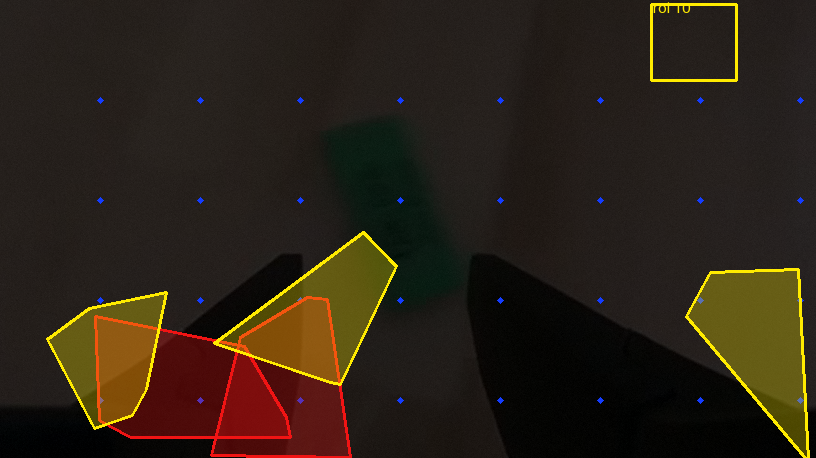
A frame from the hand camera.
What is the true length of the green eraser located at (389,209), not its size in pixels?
4.8 centimeters
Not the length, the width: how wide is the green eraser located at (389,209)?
2.1 centimeters
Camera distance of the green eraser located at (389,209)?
14.5 centimeters
